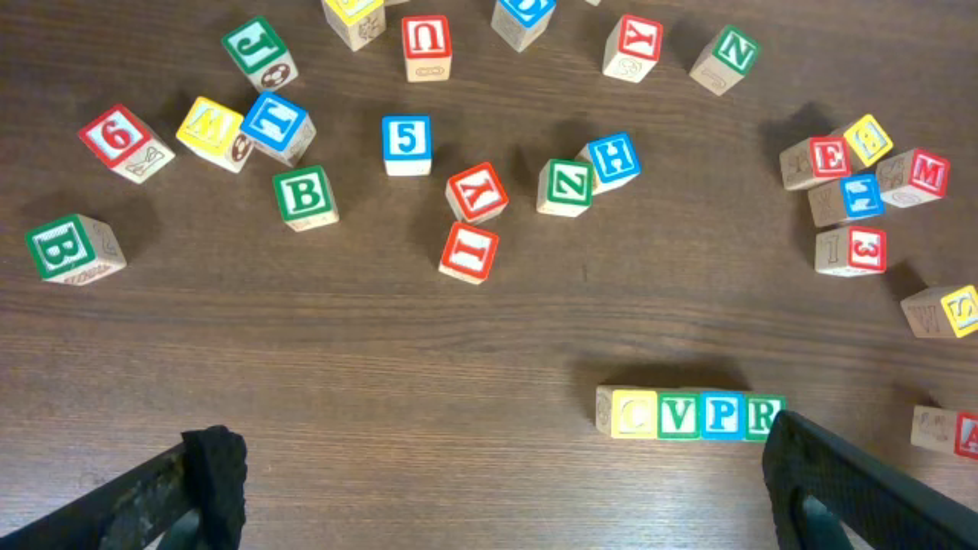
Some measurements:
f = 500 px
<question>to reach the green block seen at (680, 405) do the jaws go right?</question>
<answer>yes</answer>
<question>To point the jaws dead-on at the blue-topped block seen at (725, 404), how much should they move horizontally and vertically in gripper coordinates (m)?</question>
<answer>right: 0.155 m, down: 0.145 m</answer>
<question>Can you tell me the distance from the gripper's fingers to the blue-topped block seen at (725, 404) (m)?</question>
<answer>0.280 m</answer>
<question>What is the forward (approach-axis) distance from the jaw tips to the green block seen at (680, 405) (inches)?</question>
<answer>7.1 in</answer>
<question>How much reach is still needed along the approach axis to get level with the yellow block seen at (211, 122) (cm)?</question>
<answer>23.9 cm</answer>
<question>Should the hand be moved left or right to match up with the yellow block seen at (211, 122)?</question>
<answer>left</answer>
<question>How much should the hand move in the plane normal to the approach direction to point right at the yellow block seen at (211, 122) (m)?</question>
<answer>left: 0.169 m, up: 0.024 m</answer>
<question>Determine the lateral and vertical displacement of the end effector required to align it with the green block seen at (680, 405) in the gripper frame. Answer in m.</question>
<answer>right: 0.124 m, down: 0.143 m</answer>
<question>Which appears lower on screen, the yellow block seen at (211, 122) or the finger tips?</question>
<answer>the finger tips</answer>
